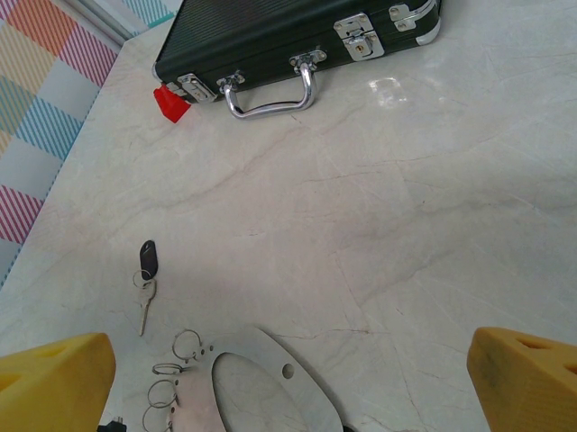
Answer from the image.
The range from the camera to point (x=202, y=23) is 37 centimetres.
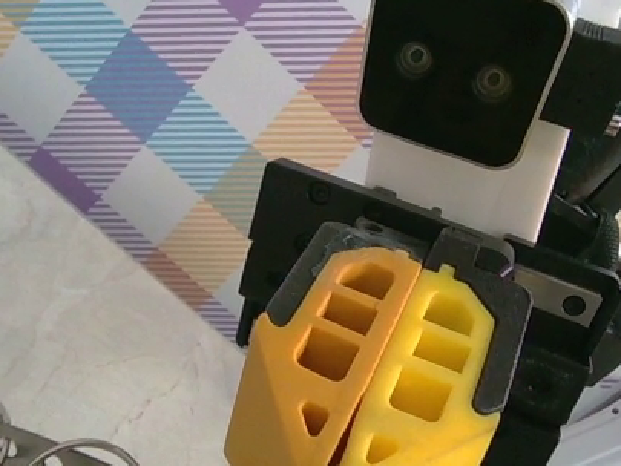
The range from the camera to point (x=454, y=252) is 14 centimetres.
